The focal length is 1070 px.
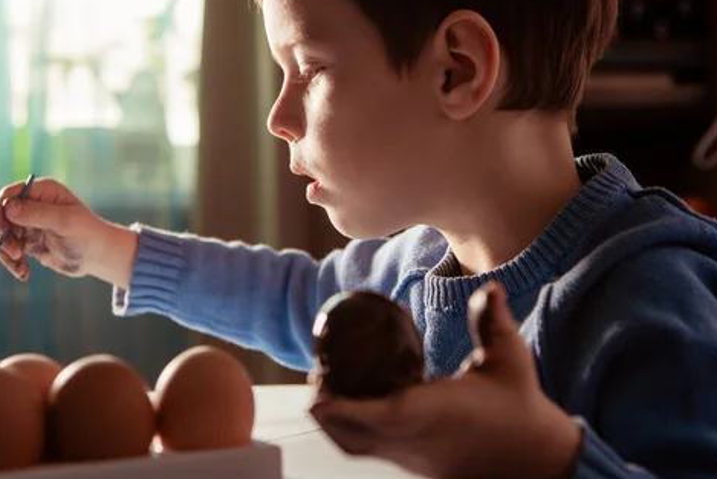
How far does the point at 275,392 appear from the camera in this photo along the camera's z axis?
896 millimetres

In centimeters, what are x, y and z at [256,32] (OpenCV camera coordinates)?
(-19, -38, 196)

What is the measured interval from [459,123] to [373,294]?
0.38m

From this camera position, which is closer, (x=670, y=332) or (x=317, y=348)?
(x=317, y=348)

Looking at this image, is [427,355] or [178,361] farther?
[427,355]

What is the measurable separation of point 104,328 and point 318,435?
4.30 ft

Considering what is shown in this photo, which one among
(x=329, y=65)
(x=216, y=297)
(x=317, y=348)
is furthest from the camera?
(x=216, y=297)

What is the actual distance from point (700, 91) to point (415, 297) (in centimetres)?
111

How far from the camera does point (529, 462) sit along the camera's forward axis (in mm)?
539

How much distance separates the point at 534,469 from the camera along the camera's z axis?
1.78 ft

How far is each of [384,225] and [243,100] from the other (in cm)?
109

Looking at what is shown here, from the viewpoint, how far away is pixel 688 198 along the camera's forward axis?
6.79ft

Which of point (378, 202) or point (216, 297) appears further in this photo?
point (216, 297)

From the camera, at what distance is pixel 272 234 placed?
1.99 metres

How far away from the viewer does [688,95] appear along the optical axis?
1.89 meters

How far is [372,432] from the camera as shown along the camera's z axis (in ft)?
1.60

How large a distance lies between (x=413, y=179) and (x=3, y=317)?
124 cm

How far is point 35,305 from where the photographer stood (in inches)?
75.5

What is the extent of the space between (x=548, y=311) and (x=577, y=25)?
0.28 m

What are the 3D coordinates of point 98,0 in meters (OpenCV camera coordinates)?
(-0.46, -0.43, 1.91)

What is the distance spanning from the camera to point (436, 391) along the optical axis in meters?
0.49

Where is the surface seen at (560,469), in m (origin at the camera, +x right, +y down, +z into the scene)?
(0.10, 0.12, 0.55)

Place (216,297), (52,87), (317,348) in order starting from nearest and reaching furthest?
1. (317,348)
2. (216,297)
3. (52,87)
